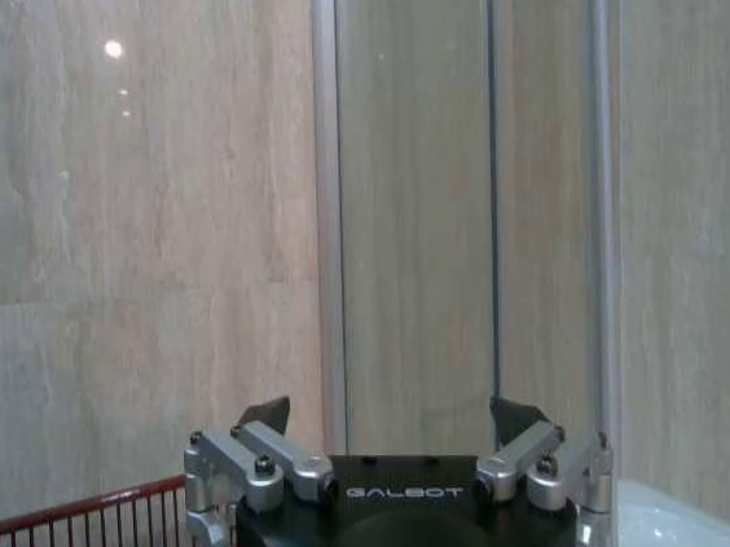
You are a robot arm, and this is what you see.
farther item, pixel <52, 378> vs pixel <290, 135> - pixel <290, 135>
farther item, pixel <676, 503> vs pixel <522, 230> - pixel <676, 503>
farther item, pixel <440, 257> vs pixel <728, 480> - pixel <728, 480>
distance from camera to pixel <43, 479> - 0.569 meters
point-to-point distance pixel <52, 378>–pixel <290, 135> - 0.435 meters
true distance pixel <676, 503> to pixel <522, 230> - 0.977 meters
